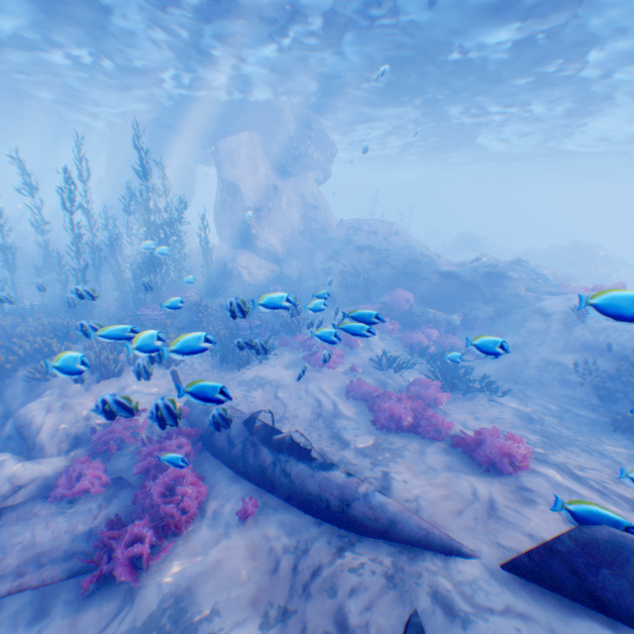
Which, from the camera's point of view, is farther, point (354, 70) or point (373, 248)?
point (373, 248)

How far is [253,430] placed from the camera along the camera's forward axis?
7355 millimetres

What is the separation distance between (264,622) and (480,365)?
1240 centimetres

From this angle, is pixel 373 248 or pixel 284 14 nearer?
pixel 284 14

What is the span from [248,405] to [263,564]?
17.6ft

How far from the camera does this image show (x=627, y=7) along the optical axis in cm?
1038

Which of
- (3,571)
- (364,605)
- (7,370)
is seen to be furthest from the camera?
(7,370)

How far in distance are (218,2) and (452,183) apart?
61.5m

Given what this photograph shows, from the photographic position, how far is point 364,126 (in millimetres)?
25922

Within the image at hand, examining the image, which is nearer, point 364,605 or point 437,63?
point 364,605

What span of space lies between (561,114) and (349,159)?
25.8 metres

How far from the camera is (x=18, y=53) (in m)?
16.3

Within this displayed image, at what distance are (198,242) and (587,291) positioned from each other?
112 ft

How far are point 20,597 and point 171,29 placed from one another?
60.6ft

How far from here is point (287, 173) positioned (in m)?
22.6

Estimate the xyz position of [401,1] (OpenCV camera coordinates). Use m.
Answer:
(2.86, -10.66, 10.71)

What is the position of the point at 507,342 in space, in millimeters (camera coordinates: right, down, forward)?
(8488, 1124, 14109)

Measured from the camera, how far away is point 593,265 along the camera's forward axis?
96.4ft

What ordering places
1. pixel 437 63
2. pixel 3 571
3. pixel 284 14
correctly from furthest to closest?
1. pixel 437 63
2. pixel 284 14
3. pixel 3 571

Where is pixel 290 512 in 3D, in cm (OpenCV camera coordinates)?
(-49, 362, 587)

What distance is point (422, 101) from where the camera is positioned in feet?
64.7

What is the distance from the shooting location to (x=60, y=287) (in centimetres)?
2067

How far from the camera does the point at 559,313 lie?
13.3 m
